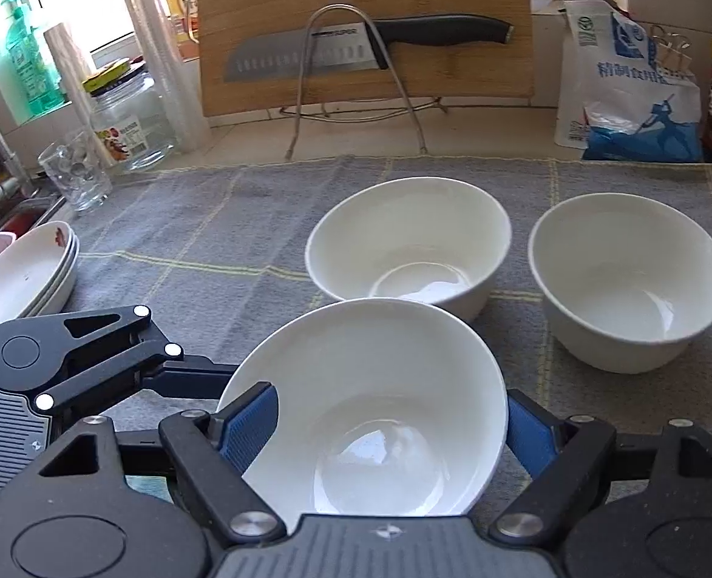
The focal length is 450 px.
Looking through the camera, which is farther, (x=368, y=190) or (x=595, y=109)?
(x=595, y=109)

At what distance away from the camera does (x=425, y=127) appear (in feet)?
1.435

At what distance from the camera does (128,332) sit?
18.0cm

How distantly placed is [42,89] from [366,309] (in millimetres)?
909

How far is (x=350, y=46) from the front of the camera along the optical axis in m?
0.370

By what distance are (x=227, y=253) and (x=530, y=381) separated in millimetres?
252

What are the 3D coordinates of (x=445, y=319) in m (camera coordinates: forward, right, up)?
(0.153, 0.031, -0.010)

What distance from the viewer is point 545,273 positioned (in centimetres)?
21.8

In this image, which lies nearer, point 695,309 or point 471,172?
point 695,309

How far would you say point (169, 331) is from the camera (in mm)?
309

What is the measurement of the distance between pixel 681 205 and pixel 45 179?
0.949 m

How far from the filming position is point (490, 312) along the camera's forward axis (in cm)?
25.5

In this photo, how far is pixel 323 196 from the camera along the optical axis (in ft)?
1.237

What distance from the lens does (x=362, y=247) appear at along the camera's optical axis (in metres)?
0.278

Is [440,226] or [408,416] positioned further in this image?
[440,226]

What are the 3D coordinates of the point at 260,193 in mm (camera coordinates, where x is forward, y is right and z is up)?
(408, -89, 89)

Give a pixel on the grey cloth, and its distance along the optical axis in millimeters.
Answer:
[234, 213], 400 millimeters

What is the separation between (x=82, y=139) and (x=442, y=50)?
1.394ft
